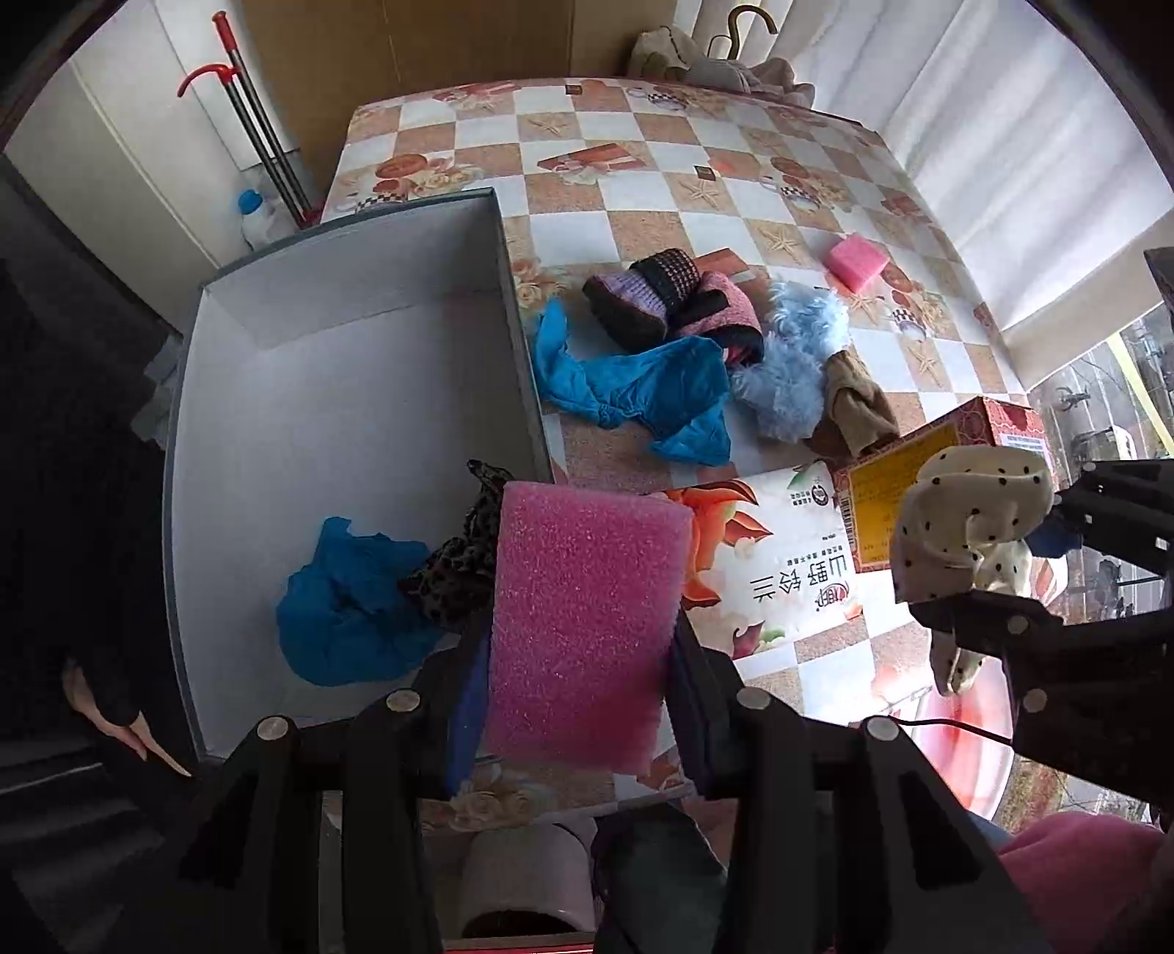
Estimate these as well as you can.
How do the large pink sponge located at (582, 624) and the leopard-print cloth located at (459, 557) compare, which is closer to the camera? large pink sponge
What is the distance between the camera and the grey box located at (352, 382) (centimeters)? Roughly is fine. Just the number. 28
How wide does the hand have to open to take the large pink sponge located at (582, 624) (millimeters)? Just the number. 41
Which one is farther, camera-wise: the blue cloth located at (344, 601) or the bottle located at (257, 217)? bottle
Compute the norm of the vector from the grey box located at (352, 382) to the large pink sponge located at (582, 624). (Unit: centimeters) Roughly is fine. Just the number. 26
